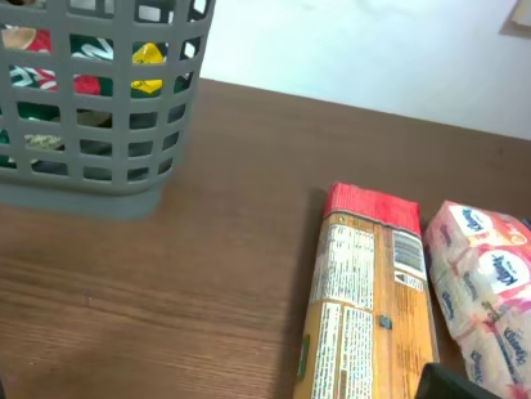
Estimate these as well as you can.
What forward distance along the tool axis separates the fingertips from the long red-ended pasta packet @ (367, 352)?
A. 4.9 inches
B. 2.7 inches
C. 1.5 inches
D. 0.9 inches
A.
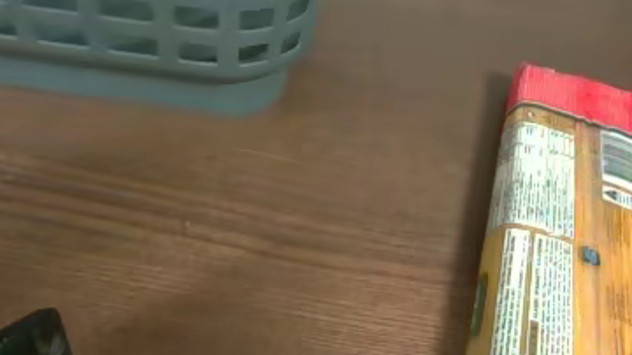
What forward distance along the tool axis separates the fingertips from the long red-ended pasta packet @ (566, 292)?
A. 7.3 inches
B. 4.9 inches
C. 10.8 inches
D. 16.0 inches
B.
